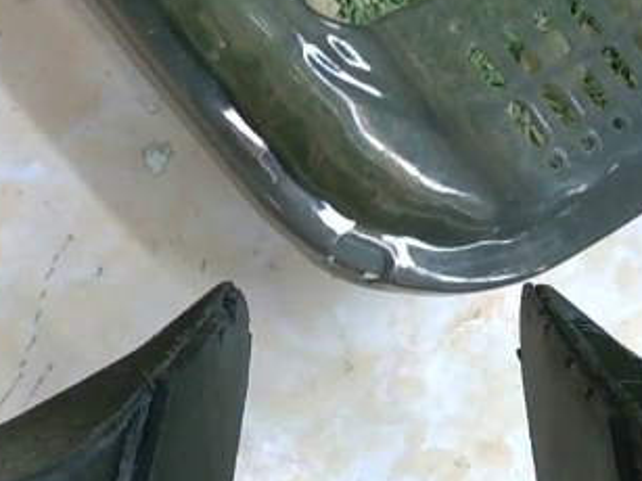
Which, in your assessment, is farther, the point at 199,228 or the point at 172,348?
the point at 199,228

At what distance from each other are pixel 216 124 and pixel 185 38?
1.9 cm

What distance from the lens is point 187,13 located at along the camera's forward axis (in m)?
0.168

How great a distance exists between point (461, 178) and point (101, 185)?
0.361ft

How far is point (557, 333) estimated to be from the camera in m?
0.118

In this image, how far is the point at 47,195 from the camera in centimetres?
23.1

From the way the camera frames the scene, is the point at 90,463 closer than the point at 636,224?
Yes

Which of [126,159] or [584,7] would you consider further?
[126,159]

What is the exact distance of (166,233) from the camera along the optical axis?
0.238 meters

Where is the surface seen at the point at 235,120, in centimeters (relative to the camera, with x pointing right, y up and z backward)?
(-1.8, 2.6, -17.7)

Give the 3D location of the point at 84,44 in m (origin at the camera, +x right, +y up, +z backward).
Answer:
(-0.067, 0.055, -0.233)

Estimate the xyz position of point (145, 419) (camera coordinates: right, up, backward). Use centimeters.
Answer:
(-1.9, -1.9, -9.1)

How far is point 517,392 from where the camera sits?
26.4 centimetres

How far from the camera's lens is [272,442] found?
24.5 cm

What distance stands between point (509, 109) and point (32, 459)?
13.5cm

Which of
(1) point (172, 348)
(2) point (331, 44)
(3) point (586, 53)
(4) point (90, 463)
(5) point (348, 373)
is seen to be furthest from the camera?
(5) point (348, 373)

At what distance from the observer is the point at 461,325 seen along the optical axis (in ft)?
0.851

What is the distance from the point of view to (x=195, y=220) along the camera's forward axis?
24.0 cm

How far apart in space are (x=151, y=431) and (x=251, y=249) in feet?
0.505

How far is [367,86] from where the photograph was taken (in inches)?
6.56

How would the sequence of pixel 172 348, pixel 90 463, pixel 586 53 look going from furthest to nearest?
pixel 586 53 > pixel 172 348 > pixel 90 463

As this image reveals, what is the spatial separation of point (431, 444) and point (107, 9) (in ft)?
0.527

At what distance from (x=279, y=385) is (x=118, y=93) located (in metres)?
0.097
